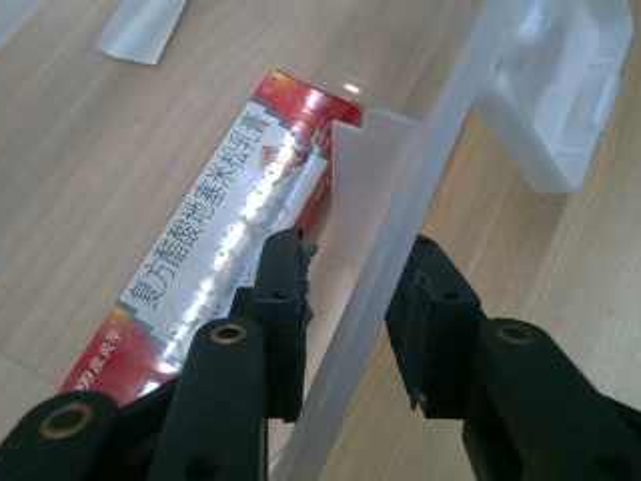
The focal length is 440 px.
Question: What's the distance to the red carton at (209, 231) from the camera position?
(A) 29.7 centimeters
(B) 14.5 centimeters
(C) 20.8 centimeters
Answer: (B)

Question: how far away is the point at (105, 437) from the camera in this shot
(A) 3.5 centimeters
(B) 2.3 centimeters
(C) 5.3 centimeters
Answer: (C)

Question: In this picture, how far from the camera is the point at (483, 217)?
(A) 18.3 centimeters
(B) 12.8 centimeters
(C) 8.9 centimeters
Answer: (A)

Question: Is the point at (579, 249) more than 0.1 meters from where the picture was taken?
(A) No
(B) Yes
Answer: (B)

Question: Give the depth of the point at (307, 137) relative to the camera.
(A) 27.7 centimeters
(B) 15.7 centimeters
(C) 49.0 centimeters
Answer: (B)

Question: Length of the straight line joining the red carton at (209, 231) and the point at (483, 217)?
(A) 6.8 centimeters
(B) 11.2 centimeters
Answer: (B)

